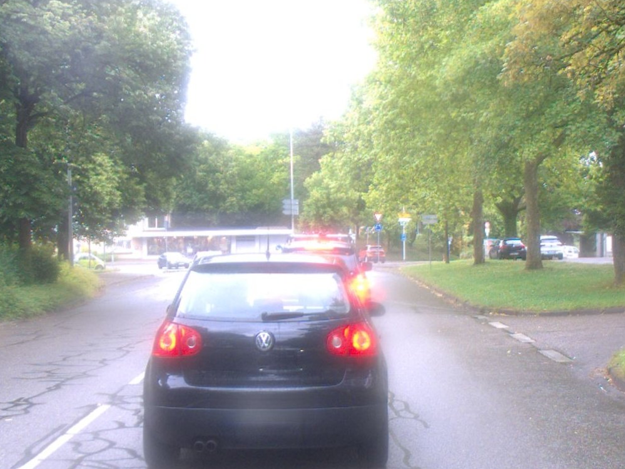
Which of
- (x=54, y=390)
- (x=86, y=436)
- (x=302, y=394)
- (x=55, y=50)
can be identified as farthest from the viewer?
(x=55, y=50)

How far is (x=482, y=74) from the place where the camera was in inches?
902

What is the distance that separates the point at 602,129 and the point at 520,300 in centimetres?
479

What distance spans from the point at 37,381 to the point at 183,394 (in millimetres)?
6161

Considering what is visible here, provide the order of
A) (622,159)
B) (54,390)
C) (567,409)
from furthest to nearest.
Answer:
(622,159)
(54,390)
(567,409)

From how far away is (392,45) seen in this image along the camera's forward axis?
1510 inches

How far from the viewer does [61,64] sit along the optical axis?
2936cm

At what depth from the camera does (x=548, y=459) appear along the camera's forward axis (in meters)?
7.49

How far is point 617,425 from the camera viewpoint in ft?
29.3

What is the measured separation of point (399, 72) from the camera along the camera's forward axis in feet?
123

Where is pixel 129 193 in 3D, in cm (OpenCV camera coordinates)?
(-1079, -231, 6015)

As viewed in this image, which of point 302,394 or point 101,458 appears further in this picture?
point 101,458

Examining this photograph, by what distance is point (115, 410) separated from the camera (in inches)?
387

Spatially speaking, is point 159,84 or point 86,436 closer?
point 86,436

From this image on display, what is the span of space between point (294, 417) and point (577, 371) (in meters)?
7.44

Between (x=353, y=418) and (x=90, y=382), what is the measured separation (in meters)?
6.06

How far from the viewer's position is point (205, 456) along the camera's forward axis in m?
6.57

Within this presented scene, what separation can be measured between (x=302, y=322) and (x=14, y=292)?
19.3 metres

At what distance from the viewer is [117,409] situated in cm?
987

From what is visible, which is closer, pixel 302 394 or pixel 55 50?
pixel 302 394

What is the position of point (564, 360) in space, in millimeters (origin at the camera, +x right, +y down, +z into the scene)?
(3514, 1673, 13975)

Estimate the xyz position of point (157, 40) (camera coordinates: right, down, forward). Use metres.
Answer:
(-4.35, -5.19, 28.65)

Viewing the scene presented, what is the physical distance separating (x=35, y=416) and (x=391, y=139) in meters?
32.8
